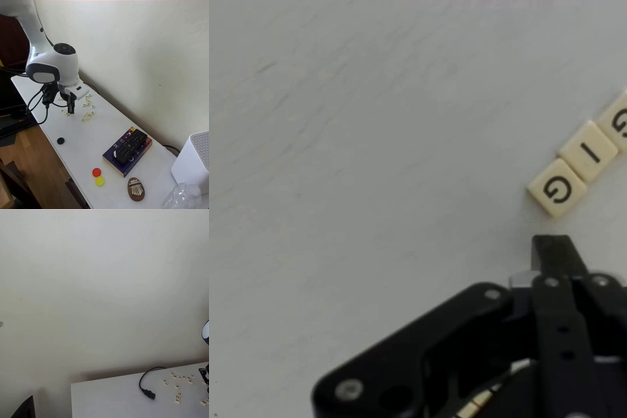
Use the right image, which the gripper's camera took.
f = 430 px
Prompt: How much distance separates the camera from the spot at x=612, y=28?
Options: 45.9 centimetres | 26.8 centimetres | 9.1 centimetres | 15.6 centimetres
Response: 15.6 centimetres

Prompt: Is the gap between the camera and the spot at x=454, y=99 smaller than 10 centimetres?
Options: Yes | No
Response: No

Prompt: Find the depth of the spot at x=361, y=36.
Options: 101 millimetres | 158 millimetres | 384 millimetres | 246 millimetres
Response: 158 millimetres

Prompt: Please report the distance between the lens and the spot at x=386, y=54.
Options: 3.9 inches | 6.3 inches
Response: 6.3 inches

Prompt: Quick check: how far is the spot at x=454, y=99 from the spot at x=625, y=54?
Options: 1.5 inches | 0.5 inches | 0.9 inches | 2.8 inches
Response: 2.8 inches

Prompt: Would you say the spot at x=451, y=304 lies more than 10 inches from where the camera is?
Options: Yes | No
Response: No

